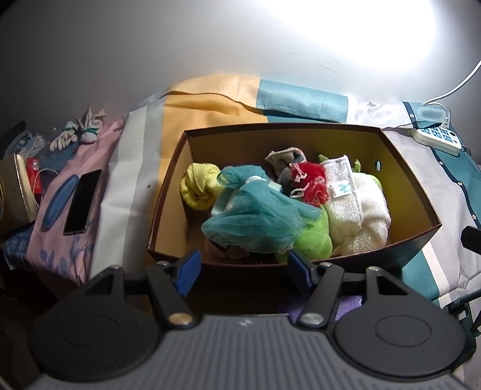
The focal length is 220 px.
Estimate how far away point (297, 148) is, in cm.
33.2
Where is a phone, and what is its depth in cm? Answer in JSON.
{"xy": [77, 218], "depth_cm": 37.4}
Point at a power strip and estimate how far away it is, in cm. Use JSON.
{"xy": [435, 138], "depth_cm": 42.9}
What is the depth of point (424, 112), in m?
0.469
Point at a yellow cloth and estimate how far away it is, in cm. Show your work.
Position in the image: (201, 188)
Endpoints: (188, 205), (214, 165)
Size in pixels = √((214 - 188)² + (205 - 165)²) = 48 px
Real size ≈ 6.7 cm
Depth = focal length · real size / size in pixels = 220 · 6.7 / 48 = 30.7 cm
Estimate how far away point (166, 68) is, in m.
0.485
